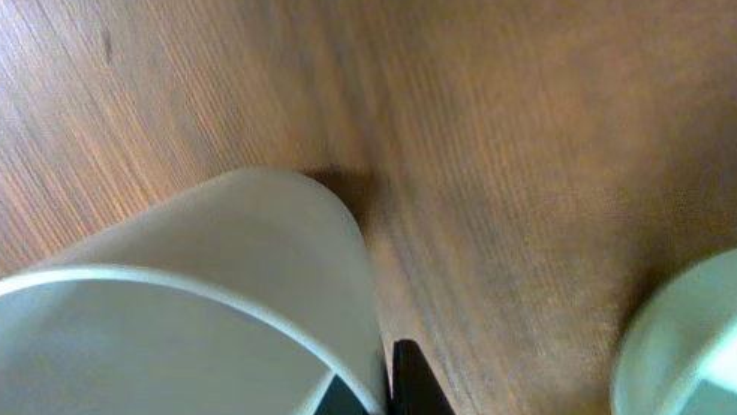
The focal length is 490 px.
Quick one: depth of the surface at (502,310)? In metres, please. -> approximately 0.167 metres
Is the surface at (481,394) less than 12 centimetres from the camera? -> no
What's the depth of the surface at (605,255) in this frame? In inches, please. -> approximately 6.3 inches
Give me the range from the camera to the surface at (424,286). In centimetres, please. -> approximately 16.7 centimetres
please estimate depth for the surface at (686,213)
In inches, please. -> approximately 6.2 inches
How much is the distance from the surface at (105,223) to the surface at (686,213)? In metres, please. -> approximately 0.194 metres
